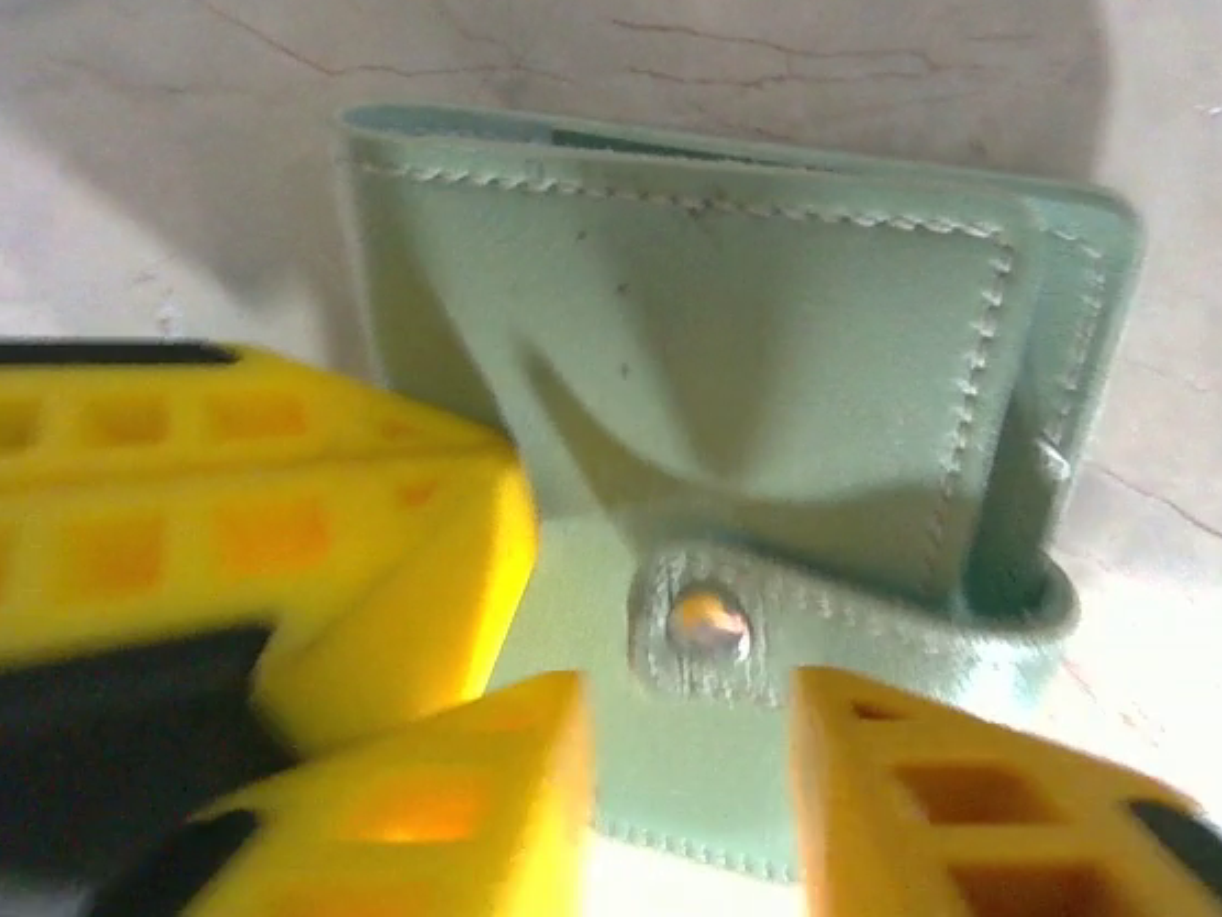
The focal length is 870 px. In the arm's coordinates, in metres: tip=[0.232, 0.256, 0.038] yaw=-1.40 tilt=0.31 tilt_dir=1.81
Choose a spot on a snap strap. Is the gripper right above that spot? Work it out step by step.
Snap strap: pixel (711, 623)
Spot straight below the gripper: (708, 664)
Error right in the image ≈ 0.000 m
Error up in the image ≈ 0.007 m
Image right, in the arm's axes = (cos(yaw), sin(yaw)) = (cos(-1.40), sin(-1.40)) = (0.170, -0.985)
Image up, in the arm's axes = (-sin(yaw), cos(yaw)) = (0.985, 0.170)
Move = error right × image right + error up × image up = 0.000 × (0.170, -0.985) + 0.007 × (0.985, 0.170) = (0.007, 0.001) m
Target = tip + move = (0.232, 0.256) + (0.007, 0.001) = (0.239, 0.257) m
Length of the move = √(0.007² + 0.001²) = 0.007 m
Lined up (within 0.02 m)? 0.007 < 0.02, so yes
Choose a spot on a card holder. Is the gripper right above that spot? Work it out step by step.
Card holder: pixel (728, 357)
Spot straight below the gripper: (708, 664)
Error right in the image ≈ 0.002 m
Error up in the image ≈ 0.038 m
Image right, in the arm's axes = (cos(yaw), sin(yaw)) = (cos(-1.40), sin(-1.40)) = (0.170, -0.985)
Image up, in the arm's axes = (-sin(yaw), cos(yaw)) = (0.985, 0.170)
Move = error right × image right + error up × image up = 0.002 × (0.170, -0.985) + 0.038 × (0.985, 0.170) = (0.038, 0.004) m
Target = tip + move = (0.232, 0.256) + (0.038, 0.004) = (0.270, 0.260) m
Length of the move = √(0.038² + 0.004²) = 0.038 m
Lined up (within 0.02 m)? 0.038 ≥ 0.02, so no
